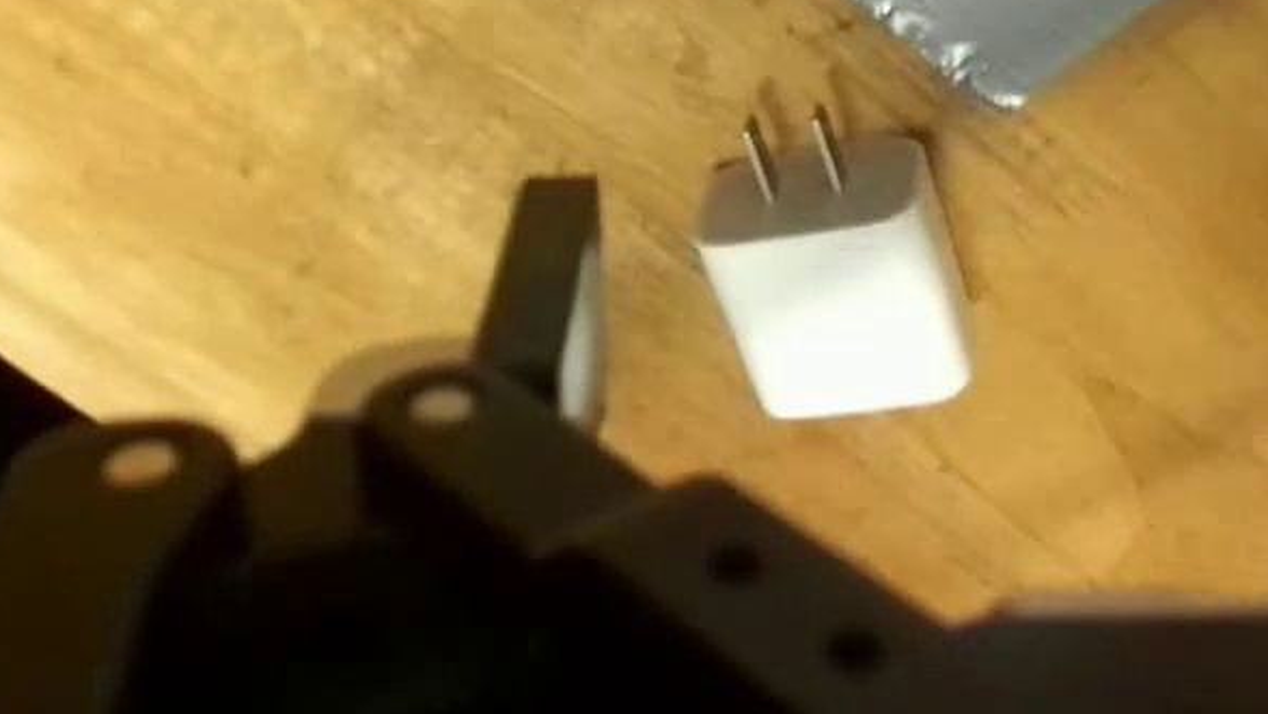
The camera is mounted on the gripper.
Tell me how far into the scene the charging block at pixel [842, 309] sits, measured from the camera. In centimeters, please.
28.1
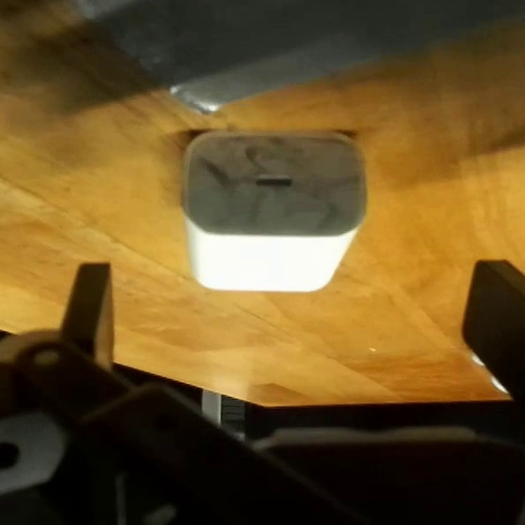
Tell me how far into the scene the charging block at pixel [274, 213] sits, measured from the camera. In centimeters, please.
14.5
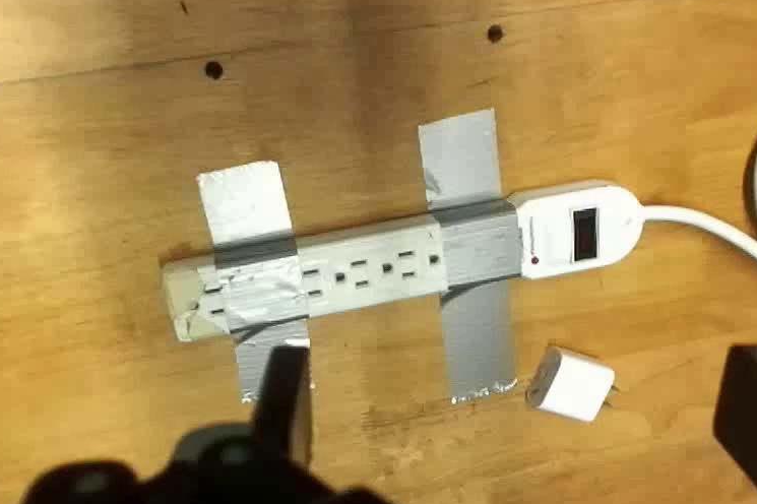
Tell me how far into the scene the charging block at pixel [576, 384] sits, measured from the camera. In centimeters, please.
49.8
